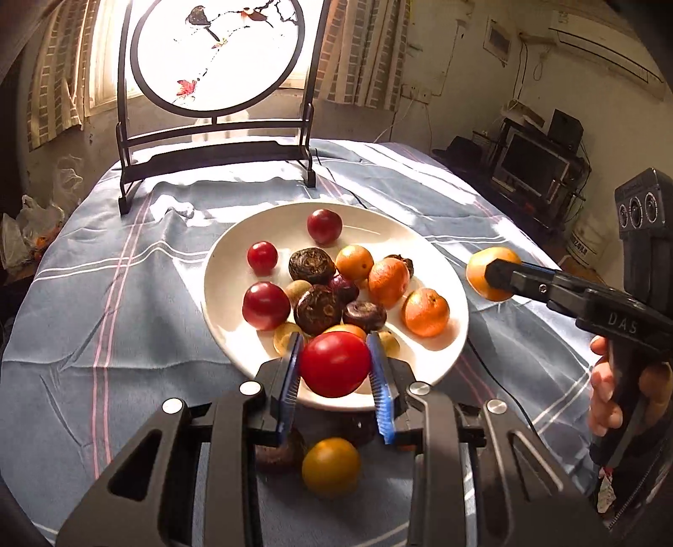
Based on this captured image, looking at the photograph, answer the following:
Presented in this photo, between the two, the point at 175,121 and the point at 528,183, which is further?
the point at 528,183

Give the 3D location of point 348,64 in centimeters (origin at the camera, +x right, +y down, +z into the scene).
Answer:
(5.6, -81.3, 74.5)

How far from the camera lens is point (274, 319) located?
0.638ft

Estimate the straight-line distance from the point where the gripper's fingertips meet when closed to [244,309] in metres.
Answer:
0.095

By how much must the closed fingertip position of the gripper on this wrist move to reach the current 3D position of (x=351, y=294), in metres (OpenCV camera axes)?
(0.016, -0.019, 0.101)

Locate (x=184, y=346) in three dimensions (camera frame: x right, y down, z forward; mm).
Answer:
(-122, 57, 181)

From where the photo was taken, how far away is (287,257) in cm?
28.0

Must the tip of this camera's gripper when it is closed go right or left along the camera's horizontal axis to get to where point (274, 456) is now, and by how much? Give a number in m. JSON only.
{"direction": "left", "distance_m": 0.037}

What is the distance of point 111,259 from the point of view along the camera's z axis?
0.760 feet

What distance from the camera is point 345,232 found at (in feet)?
1.064

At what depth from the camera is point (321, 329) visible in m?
0.198

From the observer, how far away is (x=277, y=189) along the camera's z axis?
16.67 inches

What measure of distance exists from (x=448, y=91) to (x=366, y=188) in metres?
1.230

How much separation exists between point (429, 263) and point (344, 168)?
0.347 m

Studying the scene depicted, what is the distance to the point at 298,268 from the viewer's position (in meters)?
0.243

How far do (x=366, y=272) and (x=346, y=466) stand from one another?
6.75 inches

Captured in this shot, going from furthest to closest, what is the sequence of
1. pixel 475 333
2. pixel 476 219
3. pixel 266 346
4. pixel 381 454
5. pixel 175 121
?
pixel 175 121 → pixel 476 219 → pixel 475 333 → pixel 266 346 → pixel 381 454

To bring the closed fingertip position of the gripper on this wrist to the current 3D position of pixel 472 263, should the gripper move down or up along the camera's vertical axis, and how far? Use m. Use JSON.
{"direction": "up", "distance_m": 0.043}

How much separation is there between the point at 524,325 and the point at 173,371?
386 mm

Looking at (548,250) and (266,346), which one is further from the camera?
(548,250)

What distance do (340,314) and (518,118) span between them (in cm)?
160.8

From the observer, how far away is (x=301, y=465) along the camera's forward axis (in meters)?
0.131

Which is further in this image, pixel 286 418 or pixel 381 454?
pixel 381 454

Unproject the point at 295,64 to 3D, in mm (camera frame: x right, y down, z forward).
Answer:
(-69, -387, 352)

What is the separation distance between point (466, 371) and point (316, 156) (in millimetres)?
546

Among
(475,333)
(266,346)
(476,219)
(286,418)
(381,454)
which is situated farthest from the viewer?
(476,219)

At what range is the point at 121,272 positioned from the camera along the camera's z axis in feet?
0.736
